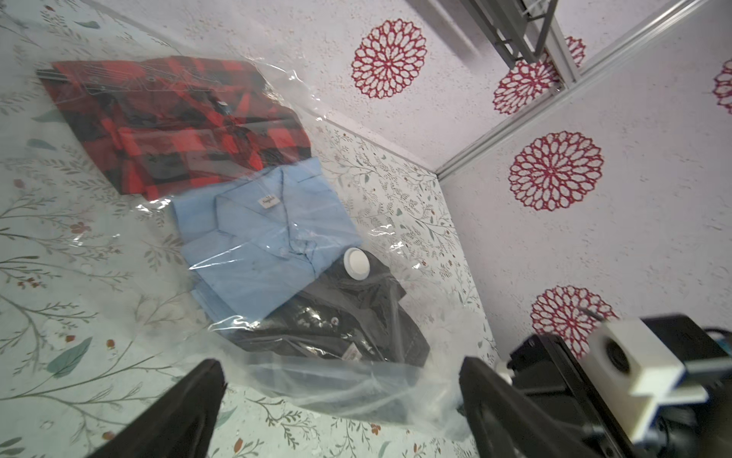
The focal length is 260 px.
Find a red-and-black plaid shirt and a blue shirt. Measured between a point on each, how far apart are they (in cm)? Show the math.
Red-and-black plaid shirt: pixel (176, 123), depth ≈ 34.2 cm
Blue shirt: pixel (268, 229), depth ≈ 37.6 cm
Offset in the image plane ≈ 17.5 cm
Depth offset = 37.6 − 34.2 = 3.4 cm
Distance = √(offset in the image plane² + depth offset²) = √(17.5² + 3.4²) = 17.8 cm
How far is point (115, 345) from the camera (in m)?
0.24
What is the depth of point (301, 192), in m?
0.45
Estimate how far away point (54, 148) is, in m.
0.27
